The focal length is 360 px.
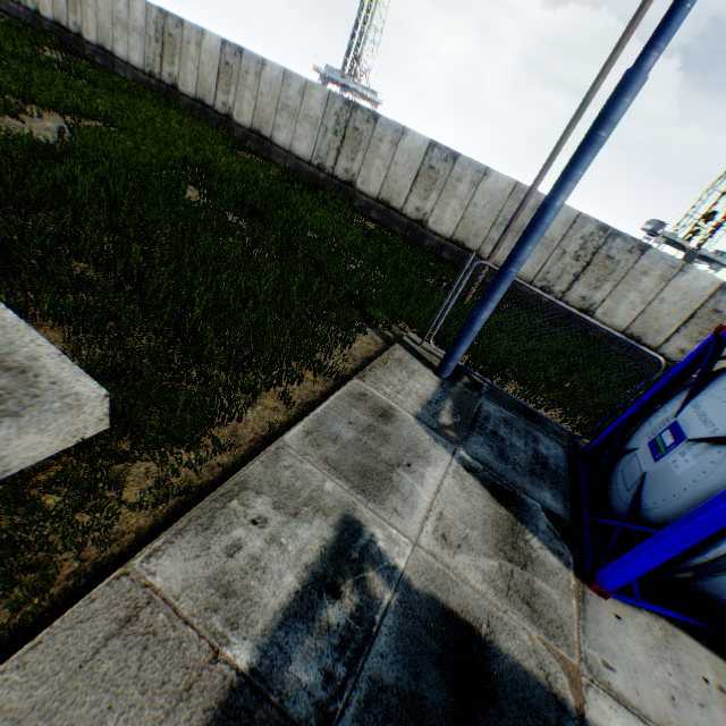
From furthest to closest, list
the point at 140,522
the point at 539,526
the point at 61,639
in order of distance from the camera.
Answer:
the point at 539,526 → the point at 140,522 → the point at 61,639

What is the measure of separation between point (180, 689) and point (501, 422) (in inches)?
230

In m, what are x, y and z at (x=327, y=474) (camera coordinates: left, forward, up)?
(0.42, 4.30, -1.32)

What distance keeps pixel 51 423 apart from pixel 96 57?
26756 mm

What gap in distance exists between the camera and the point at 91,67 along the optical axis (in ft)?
57.4

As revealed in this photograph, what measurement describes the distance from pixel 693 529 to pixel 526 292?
11924 millimetres

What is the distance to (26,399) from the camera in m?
3.09

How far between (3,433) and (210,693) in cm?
246

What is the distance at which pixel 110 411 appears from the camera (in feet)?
12.8

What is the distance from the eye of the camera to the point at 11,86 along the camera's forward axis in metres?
10.8

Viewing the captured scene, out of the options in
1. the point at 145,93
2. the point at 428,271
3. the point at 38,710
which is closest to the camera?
the point at 38,710

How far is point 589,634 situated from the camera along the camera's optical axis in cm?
397

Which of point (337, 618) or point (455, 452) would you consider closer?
point (337, 618)

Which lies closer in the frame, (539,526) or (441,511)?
(441,511)

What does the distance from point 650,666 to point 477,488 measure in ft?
8.07

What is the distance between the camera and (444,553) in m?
4.07

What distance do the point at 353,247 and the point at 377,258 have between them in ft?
2.75

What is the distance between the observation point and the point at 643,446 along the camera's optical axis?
5.20 meters

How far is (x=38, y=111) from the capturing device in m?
10.8

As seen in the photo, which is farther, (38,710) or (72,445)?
(72,445)

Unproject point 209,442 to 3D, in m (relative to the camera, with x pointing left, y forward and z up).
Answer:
(1.79, 4.23, -0.93)

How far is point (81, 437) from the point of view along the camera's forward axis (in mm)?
3447

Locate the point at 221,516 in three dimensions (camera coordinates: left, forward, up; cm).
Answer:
(134, 345, -146)
